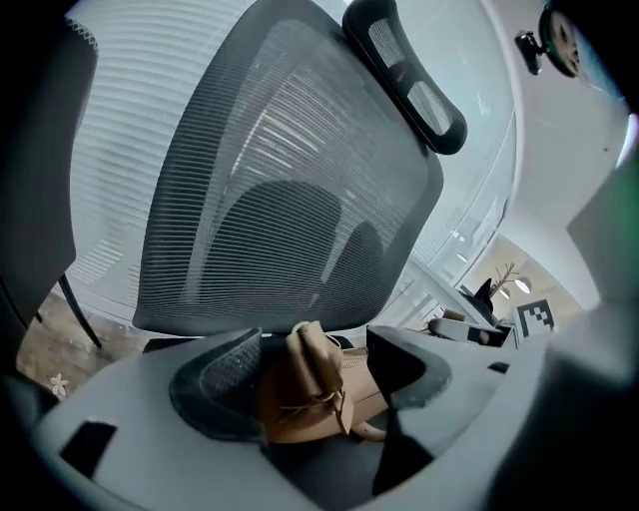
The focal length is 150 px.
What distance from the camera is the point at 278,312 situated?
200 millimetres

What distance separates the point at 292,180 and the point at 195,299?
0.173m

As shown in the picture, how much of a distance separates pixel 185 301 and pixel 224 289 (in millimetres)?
48

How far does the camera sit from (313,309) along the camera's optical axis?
0.234m

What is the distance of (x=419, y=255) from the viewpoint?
0.727 m

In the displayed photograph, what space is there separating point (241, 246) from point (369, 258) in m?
0.217

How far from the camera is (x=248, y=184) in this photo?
0.439 feet

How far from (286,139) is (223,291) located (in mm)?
183

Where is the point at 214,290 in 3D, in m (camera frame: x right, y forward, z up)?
(-0.117, 0.146, -0.040)

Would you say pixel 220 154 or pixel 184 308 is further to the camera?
pixel 184 308

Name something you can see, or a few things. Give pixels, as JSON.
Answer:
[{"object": "bag", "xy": [315, 400]}]

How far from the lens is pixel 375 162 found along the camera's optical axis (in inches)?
8.54

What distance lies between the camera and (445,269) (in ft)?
3.535

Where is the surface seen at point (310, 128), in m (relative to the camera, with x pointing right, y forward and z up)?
(-0.011, 0.145, 0.148)

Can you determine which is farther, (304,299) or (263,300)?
(304,299)

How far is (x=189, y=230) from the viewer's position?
115 mm

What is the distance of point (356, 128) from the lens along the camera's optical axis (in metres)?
0.179

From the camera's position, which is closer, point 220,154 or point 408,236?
point 220,154
